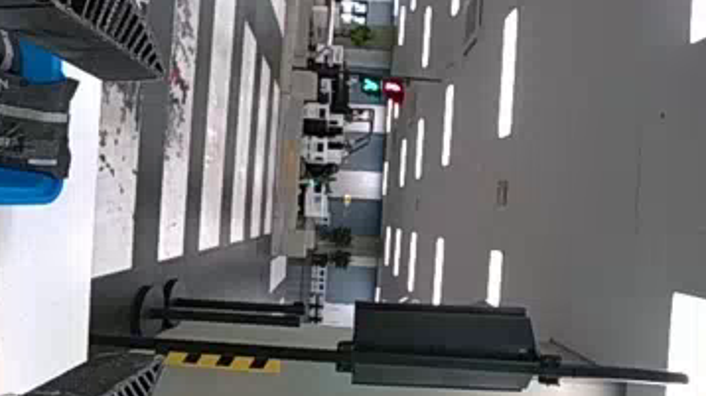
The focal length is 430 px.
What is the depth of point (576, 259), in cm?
288.1
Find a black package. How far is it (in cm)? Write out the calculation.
Position in the image: (18, 111)
Edge pixels: (10, 166), (23, 81)
Size in the image = √((23 − 10)² + (166 − 81)²) = 86 px
Real size ≈ 7.3 cm
Depth = focal length × real size ÷ size in the image = 430 × 7.3 ÷ 86 = 36.5 cm
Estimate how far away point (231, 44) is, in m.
3.71
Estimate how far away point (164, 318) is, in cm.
242.5
